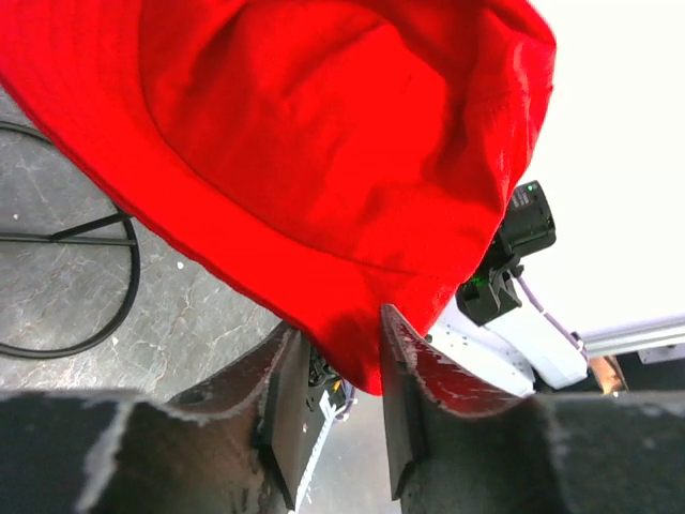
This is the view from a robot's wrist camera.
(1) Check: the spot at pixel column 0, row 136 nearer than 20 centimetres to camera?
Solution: no
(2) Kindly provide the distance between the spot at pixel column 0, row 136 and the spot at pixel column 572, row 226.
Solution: 83.1 centimetres
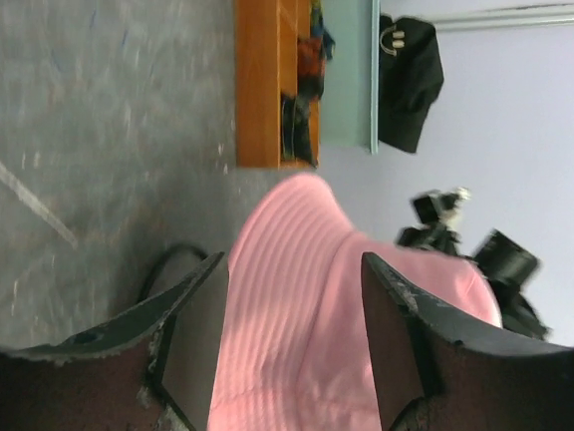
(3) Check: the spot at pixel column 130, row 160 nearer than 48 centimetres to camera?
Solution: yes
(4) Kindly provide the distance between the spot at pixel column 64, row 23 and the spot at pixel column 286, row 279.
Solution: 18.2 centimetres
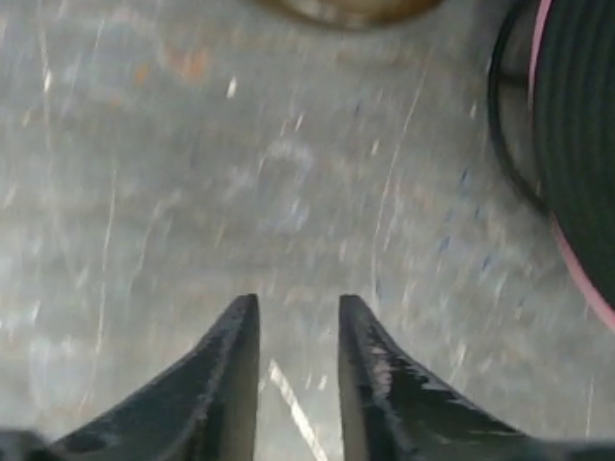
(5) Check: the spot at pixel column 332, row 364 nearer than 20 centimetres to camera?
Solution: no
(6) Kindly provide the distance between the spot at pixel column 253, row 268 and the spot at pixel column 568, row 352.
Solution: 19.0 centimetres
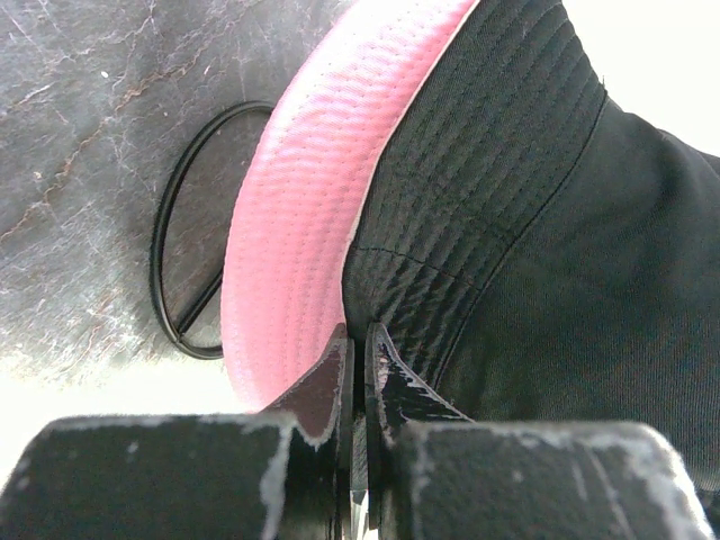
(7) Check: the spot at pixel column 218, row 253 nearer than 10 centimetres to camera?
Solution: no
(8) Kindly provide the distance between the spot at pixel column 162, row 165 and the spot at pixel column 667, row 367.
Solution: 21.7 centimetres
